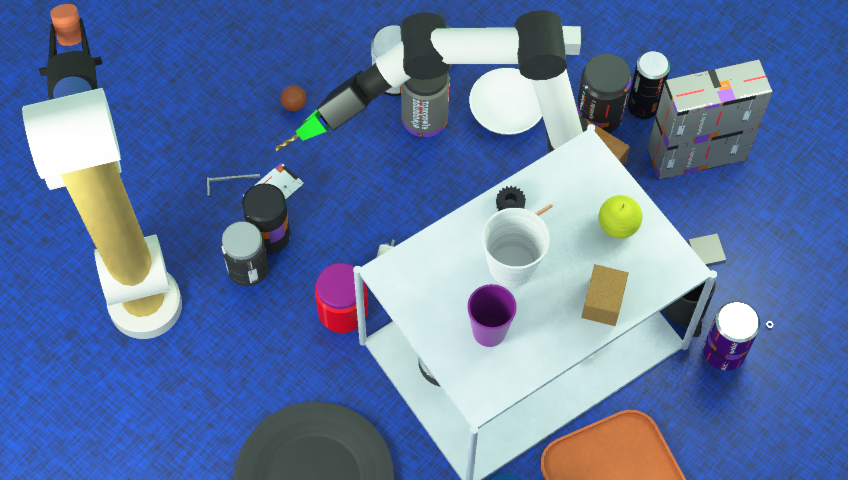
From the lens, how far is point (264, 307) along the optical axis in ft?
8.28

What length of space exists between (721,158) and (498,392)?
666mm

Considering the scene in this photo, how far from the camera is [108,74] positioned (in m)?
2.71

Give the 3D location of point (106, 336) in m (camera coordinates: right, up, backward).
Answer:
(-0.490, -0.149, -2.501)

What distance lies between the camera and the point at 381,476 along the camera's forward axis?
7.847 feet

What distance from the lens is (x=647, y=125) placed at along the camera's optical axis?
2.67m

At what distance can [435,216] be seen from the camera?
2.60 metres

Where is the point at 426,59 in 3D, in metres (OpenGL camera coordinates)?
(0.004, 0.256, -2.297)

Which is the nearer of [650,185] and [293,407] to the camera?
[293,407]

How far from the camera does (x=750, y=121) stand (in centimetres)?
251.9

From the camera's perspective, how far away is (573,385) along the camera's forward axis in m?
2.46

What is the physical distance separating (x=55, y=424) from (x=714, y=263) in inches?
41.27

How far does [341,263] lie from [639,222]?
0.47 m

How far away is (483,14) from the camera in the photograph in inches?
108.81

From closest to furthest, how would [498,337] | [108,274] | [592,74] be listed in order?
1. [498,337]
2. [108,274]
3. [592,74]

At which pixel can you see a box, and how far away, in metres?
[605, 295], 2.193 metres

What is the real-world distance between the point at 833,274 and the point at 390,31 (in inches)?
31.65

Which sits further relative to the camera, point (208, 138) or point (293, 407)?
point (208, 138)
